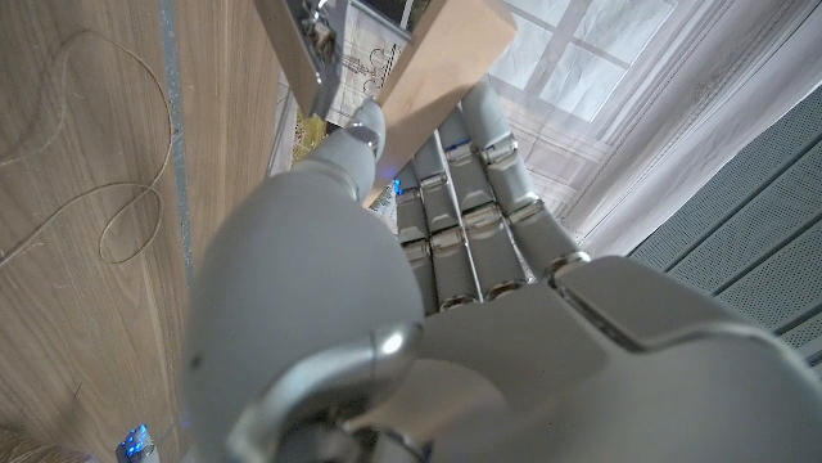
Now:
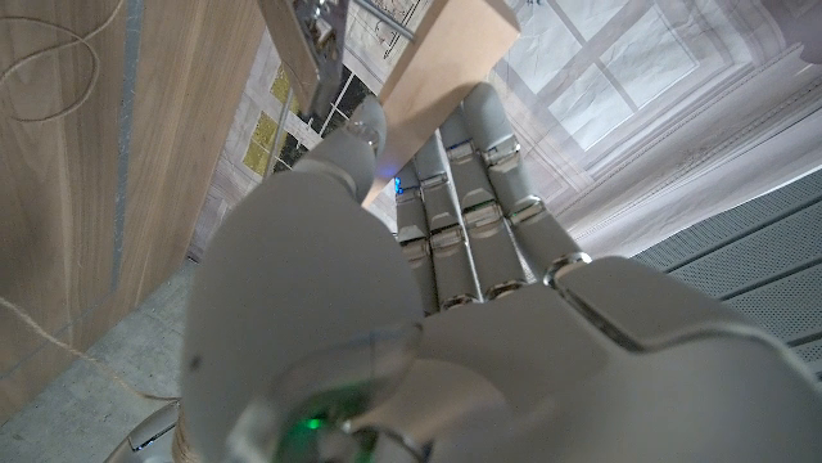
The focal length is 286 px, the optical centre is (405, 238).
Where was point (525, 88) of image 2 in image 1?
[511, 88]
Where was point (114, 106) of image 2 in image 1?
[177, 228]
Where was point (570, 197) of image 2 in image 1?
[592, 169]
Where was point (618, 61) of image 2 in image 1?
[593, 31]
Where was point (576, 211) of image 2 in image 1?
[603, 180]
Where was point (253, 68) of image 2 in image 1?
[273, 159]
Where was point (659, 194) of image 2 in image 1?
[685, 136]
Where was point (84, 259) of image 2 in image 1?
[174, 362]
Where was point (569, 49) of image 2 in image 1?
[541, 39]
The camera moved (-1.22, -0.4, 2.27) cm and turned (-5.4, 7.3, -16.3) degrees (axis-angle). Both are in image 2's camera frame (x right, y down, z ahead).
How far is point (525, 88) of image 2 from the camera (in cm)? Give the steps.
Same point in image 1: (511, 88)
Lens distortion: small, but non-square pixels can throw off triangulation
Estimated depth ≈ 49.0 cm
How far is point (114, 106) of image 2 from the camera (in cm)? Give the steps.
Same point in image 1: (177, 228)
Lens distortion: small, but non-square pixels can throw off triangulation
Estimated depth ≈ 35.6 cm
